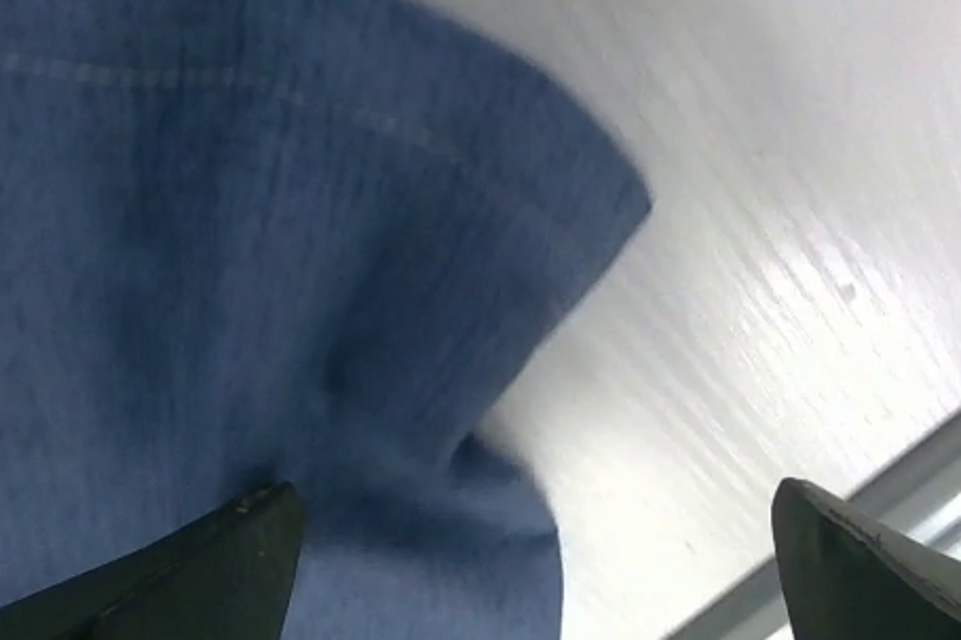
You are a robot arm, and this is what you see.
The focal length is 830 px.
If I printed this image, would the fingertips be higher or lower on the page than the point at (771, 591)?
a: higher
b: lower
a
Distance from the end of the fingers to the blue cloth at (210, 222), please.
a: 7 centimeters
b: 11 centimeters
a
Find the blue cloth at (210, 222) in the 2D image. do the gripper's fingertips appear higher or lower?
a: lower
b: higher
a
